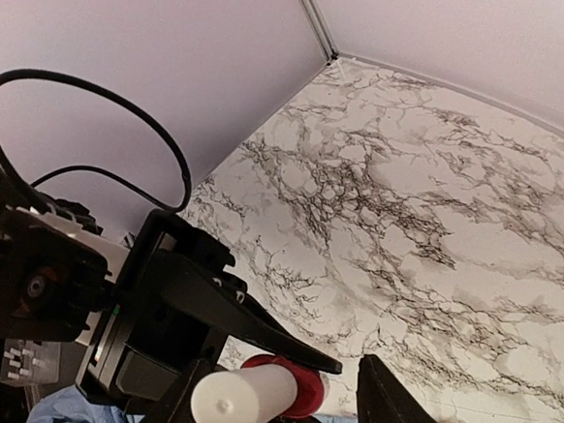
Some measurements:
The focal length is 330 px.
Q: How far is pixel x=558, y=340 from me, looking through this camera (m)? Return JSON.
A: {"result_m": 0.302}
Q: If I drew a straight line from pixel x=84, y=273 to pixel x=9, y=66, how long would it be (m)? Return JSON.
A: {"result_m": 0.646}
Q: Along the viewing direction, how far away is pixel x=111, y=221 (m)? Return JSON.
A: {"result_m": 0.741}
